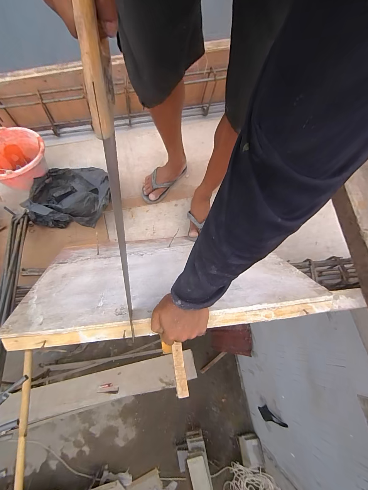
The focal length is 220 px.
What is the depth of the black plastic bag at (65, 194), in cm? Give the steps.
Opposite edges: (21, 203), (108, 203)
Physical span ≈ 33.6 cm
Apparent span = 108 - 21 = 87 px
Depth = focal length × physical span / apparent span = 220 × 33.6 / 87 = 85.0 cm
